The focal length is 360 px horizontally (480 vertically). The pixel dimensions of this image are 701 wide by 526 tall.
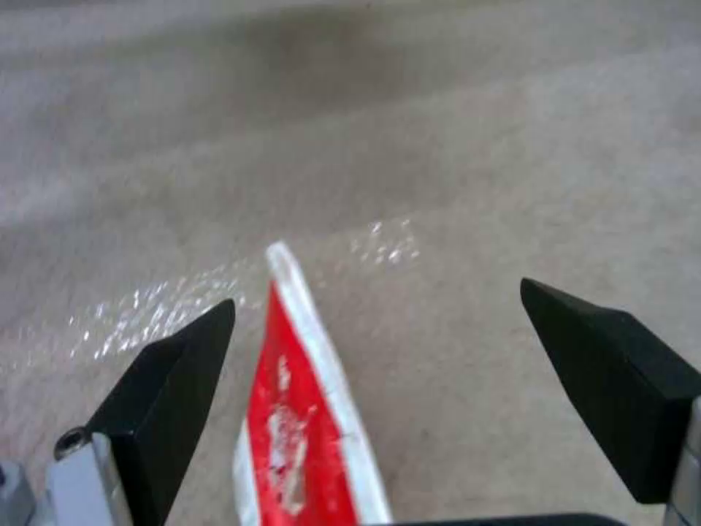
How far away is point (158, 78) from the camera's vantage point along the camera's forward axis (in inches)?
17.40

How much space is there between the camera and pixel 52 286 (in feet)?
0.967

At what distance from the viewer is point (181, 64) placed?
0.457 m

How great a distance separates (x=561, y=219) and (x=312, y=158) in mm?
255

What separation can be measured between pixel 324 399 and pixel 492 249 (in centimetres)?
21.6

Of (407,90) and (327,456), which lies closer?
(327,456)

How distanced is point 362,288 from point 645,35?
0.565m

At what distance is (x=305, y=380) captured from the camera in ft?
0.631

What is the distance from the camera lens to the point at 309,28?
0.512 m

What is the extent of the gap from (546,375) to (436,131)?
0.231 metres

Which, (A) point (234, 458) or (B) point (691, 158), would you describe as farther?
(B) point (691, 158)

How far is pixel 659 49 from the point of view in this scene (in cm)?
52.2

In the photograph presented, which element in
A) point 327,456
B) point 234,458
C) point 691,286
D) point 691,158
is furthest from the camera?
point 691,158

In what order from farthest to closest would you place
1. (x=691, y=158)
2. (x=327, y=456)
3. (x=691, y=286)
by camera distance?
(x=691, y=158) > (x=691, y=286) > (x=327, y=456)

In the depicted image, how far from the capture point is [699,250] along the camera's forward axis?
33.9 centimetres

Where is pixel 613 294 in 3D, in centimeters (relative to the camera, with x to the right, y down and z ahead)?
(23.0, 2.3, 31.2)

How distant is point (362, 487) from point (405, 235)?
0.202 m

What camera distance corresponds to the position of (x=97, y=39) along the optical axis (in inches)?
18.99

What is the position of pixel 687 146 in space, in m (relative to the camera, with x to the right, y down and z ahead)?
(0.392, -0.098, 0.415)

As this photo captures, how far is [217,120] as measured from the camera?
40.8cm

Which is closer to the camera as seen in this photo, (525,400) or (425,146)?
(525,400)

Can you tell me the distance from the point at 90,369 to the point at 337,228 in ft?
0.693

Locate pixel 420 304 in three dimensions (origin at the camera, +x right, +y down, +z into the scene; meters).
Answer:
(0.058, 0.028, 0.300)
